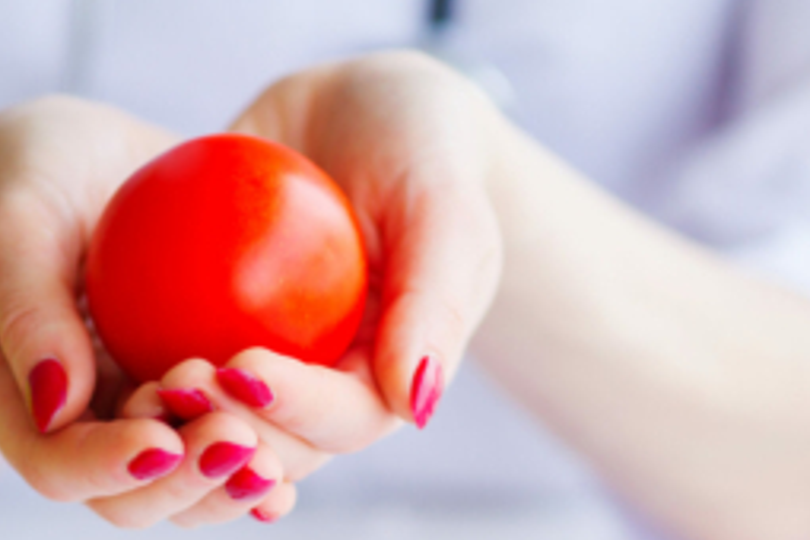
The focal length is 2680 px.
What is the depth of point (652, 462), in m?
0.820
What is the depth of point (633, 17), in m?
0.885
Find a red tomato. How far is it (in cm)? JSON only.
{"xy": [227, 258], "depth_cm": 59.4}
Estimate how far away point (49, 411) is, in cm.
58.4
